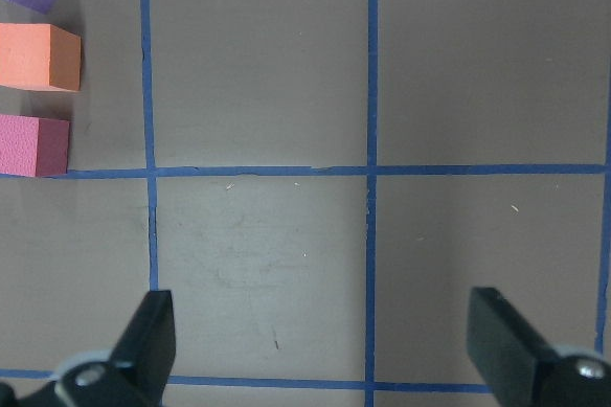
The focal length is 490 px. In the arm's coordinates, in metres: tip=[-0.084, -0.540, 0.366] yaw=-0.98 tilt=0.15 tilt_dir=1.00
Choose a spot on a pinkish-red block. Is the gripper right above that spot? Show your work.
Pinkish-red block: pixel (23, 145)
Where the gripper would land: (325, 194)
Error right in the image ≈ -0.300 m
Error up in the image ≈ 0.054 m
Image right, in the arm's axes = (cos(yaw), sin(yaw)) = (cos(-0.98), sin(-0.98)) = (0.557, -0.830)
Image up, in the arm's axes = (-sin(yaw), cos(yaw)) = (0.830, 0.557)
Move = error right · image right + error up · image up = -0.300 · (0.557, -0.830) + 0.054 · (0.830, 0.557) = (-0.122, 0.279) m
New position = tip + move = (-0.084, -0.540) + (-0.122, 0.279) = (-0.206, -0.261) m
Length of the move = √((-0.122)² + 0.279²) = 0.305 m
Lined up (within 0.02 m)? 0.305 ≥ 0.02, so no
